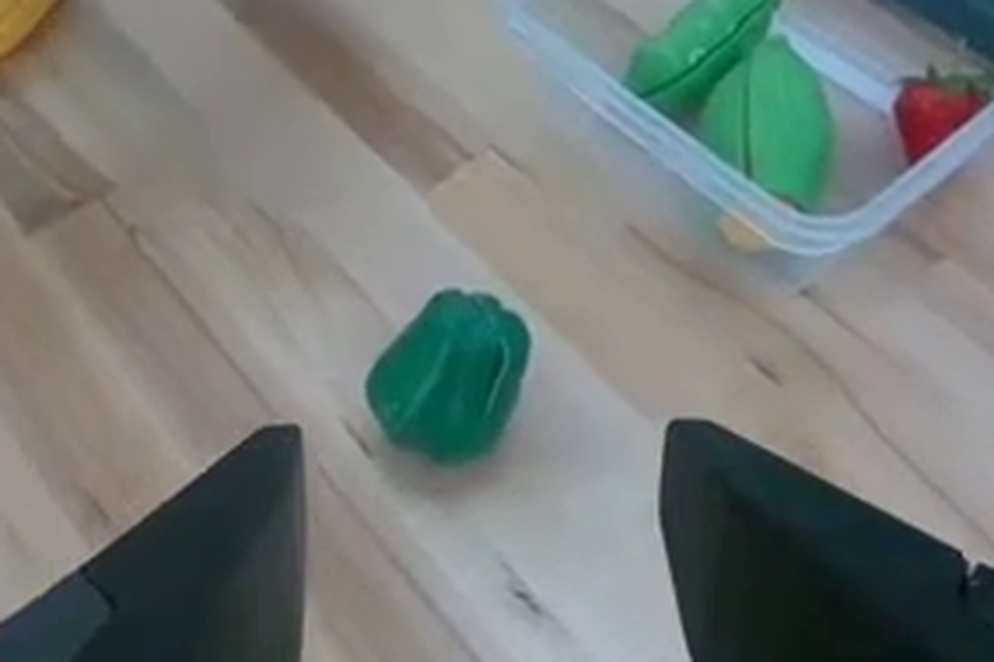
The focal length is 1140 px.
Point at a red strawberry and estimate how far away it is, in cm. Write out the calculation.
Location: (939, 99)
Edges: (896, 132), (965, 79)
Span in pixels = sqrt((965 - 896)^2 + (132 - 79)^2) = 87 px
True span ≈ 3.1 cm
Depth = focal length * true span / span in pixels = 1140 * 3.1 / 87 = 40.6 cm
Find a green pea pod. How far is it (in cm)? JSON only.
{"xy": [719, 22], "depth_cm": 45.5}
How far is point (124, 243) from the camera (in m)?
0.449
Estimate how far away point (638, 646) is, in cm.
34.7
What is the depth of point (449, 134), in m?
0.469
